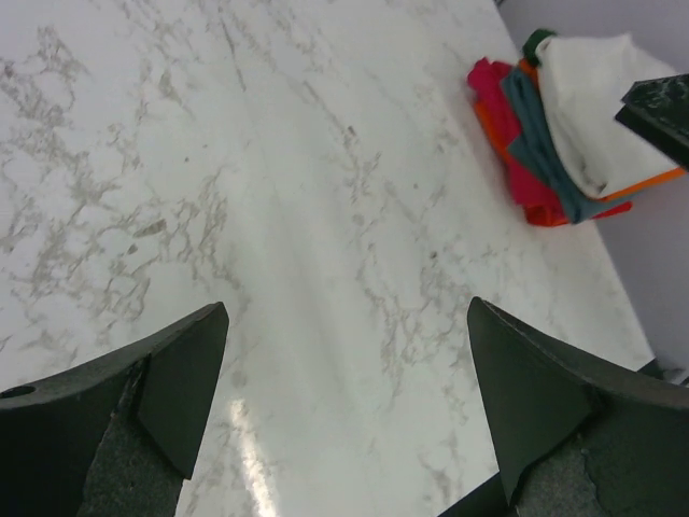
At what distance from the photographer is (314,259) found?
15.36 inches

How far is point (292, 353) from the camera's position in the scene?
0.35m

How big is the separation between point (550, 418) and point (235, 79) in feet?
1.36

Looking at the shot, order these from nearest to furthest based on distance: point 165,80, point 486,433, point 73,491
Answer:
point 73,491 < point 165,80 < point 486,433

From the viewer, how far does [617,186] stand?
451 millimetres

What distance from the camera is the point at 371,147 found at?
18.59 inches

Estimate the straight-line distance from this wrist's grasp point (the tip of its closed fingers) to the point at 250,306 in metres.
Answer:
0.21

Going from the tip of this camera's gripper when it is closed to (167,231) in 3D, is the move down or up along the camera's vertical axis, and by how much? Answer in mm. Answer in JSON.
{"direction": "up", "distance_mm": 42}

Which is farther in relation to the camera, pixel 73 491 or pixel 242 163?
pixel 242 163

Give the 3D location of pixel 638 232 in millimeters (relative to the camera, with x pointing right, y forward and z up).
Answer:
(455, 659, 44)

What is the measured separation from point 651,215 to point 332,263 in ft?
1.79

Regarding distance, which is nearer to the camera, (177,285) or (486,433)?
(177,285)

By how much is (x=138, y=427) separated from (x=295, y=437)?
10.40 inches

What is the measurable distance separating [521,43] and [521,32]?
2.0 cm

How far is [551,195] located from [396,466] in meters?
0.37

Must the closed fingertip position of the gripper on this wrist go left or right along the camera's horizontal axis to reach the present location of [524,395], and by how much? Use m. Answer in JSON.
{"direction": "right", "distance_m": 0.044}

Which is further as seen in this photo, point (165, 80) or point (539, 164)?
point (539, 164)

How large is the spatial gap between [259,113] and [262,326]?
0.689ft

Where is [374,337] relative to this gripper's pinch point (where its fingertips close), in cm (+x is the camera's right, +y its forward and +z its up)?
(2.3, 24.5, -5.4)

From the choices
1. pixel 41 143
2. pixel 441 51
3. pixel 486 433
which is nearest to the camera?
pixel 41 143

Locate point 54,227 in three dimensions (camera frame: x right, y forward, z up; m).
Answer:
(-0.209, 0.295, 0.023)

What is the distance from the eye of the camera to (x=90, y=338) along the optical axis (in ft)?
0.93

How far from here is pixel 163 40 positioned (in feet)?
1.26

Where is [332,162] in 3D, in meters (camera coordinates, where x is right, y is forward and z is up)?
(-0.019, 0.437, 0.102)

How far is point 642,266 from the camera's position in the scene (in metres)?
0.67

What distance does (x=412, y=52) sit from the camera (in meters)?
0.57

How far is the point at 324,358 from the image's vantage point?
36.4 cm
